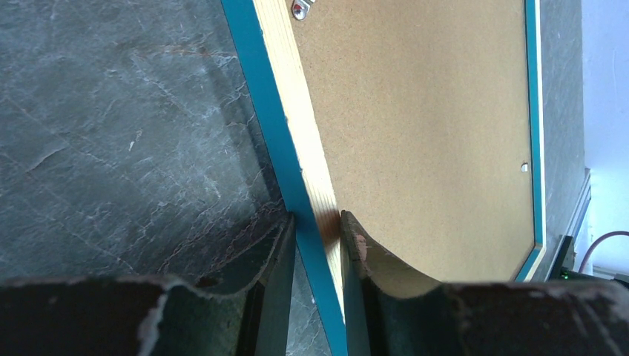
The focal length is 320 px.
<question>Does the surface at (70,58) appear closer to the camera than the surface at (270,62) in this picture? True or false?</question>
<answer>True</answer>
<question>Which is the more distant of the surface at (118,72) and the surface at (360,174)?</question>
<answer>The surface at (360,174), it's more distant.</answer>
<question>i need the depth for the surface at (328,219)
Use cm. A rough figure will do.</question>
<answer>Somewhere near 15 centimetres.</answer>
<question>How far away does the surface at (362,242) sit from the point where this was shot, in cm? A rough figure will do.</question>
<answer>10 centimetres.</answer>
